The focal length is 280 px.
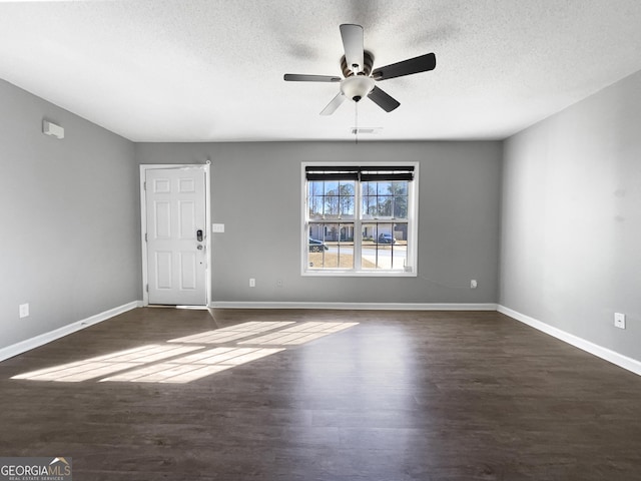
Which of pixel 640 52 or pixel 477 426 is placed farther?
pixel 640 52

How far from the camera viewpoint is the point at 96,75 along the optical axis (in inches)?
97.3

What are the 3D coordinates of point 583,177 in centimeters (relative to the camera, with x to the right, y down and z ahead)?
(272, -65, 294)

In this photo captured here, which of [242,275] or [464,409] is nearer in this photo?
[464,409]

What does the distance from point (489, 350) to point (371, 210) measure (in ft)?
7.94

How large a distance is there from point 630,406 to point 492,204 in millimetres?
2884

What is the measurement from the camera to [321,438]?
1629 millimetres

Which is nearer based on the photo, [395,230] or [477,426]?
[477,426]

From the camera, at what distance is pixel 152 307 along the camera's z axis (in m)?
4.39

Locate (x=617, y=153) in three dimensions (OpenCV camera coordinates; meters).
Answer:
(2.73, -0.80, 2.61)

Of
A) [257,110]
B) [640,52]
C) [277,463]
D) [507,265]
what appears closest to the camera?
[277,463]

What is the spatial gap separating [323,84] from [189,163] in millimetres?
2705

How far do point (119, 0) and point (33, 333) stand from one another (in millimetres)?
3108

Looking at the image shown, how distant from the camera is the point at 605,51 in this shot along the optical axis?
83.6 inches

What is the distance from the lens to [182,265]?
4410mm

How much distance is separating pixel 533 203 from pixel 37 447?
498 centimetres

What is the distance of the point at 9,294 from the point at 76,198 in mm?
1215

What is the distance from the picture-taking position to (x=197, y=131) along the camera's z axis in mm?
3893

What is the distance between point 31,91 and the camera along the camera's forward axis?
9.11 feet

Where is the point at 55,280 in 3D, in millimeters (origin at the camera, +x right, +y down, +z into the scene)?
(-2870, 429, 3080)

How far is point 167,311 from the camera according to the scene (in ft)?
13.7

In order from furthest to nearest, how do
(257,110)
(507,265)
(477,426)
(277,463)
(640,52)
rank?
(507,265), (257,110), (640,52), (477,426), (277,463)

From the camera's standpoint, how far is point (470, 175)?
425 centimetres
